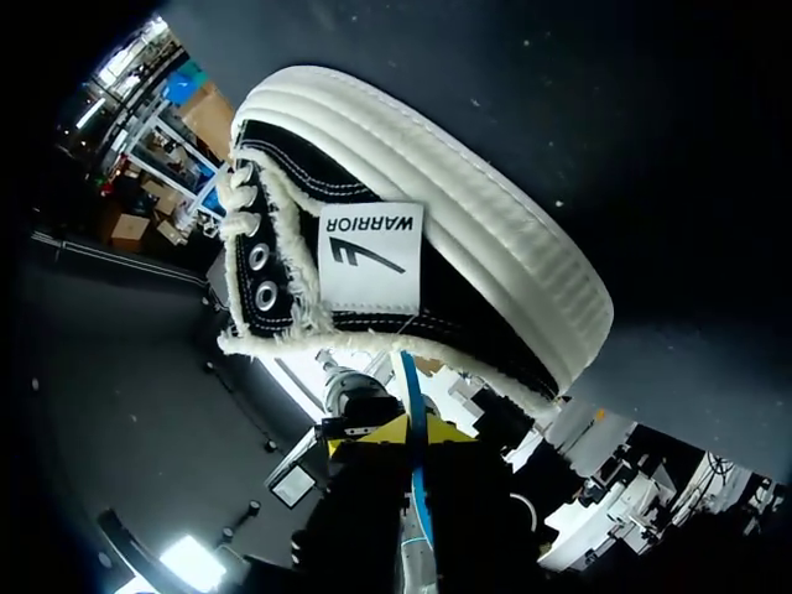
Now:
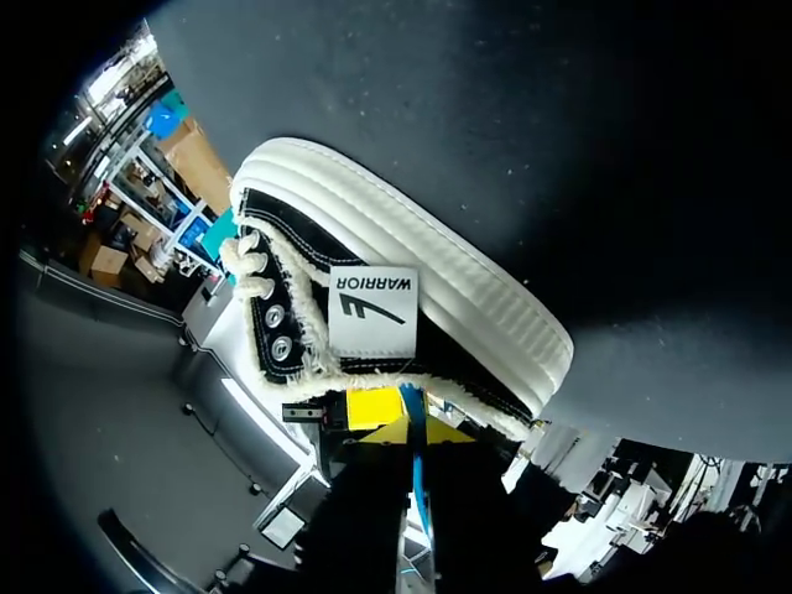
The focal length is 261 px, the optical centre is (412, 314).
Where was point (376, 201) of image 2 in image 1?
[387, 120]
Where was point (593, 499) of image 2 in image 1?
[599, 484]
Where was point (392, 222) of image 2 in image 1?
[404, 139]
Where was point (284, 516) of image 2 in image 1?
[295, 474]
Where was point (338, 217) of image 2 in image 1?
[340, 136]
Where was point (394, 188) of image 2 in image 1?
[408, 107]
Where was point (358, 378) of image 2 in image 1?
moved
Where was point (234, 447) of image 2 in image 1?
[252, 404]
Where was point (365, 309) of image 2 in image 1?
moved
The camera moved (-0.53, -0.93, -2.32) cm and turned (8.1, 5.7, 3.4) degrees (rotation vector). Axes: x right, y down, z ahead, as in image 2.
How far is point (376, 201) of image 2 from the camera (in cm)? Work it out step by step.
In image 1: (387, 120)
Lens distortion: too large to triangulate
Depth by eye ~ 10.5 cm
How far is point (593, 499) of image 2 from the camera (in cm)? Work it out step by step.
In image 1: (599, 484)
Lens distortion: too large to triangulate
Depth by eye ~ 201.1 cm
